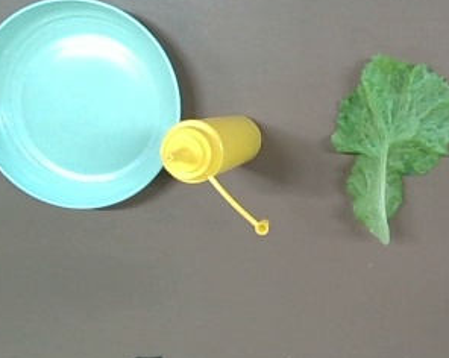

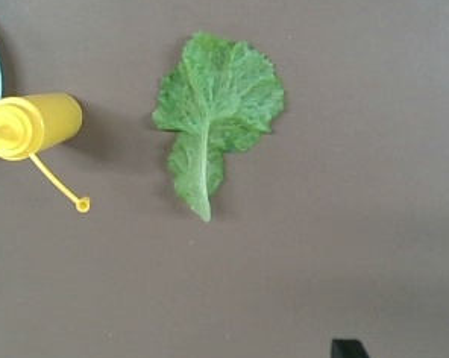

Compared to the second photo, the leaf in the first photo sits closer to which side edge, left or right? Right.
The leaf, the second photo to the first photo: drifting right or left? Right.
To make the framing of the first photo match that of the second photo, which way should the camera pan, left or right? Right.
